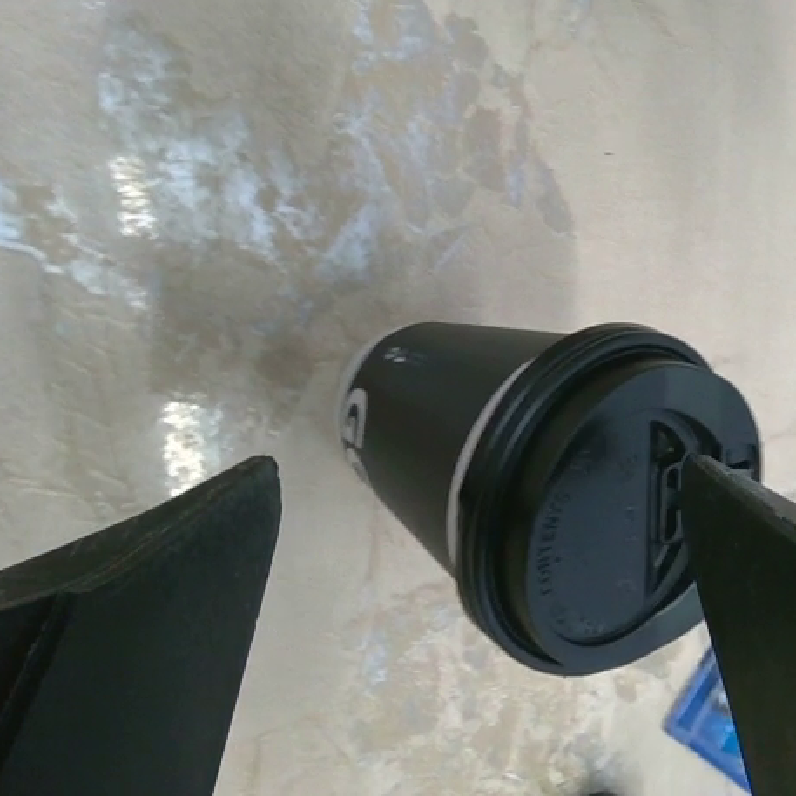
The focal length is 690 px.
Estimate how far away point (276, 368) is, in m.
0.226
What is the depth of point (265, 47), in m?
0.202
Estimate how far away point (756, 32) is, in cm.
32.5
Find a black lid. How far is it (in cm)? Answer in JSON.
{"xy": [573, 556], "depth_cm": 15.4}
